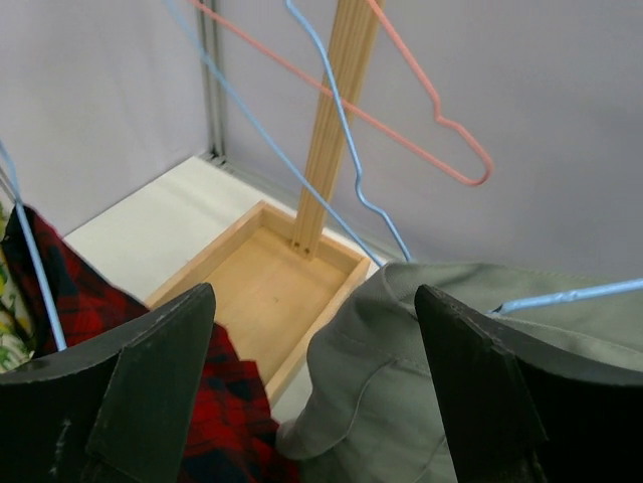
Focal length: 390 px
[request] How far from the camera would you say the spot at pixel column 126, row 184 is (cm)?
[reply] About 75.1cm from the camera.
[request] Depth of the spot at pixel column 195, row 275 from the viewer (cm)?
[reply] Roughly 63.3cm.
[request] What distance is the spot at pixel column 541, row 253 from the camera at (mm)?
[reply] It's roughly 654mm from the lens.
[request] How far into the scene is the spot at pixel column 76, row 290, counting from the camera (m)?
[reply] I'd say 0.299m.
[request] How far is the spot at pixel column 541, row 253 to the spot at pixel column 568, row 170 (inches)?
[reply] Estimated: 6.2in.
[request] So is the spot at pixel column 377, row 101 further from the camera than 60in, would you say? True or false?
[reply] false
